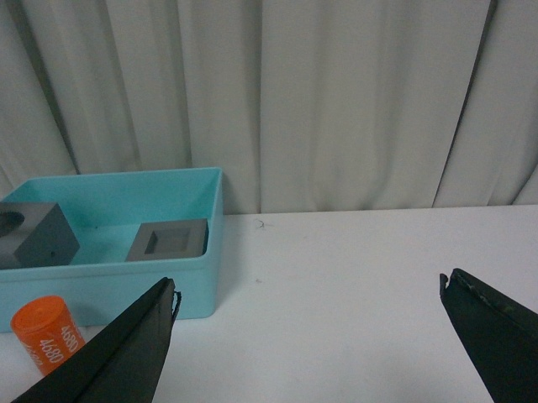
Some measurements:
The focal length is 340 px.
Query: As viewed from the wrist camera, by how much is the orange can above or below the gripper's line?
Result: Down: 18.6 cm
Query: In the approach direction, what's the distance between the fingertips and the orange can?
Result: 13.4 cm
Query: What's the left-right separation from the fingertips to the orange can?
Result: Left: 21.8 cm
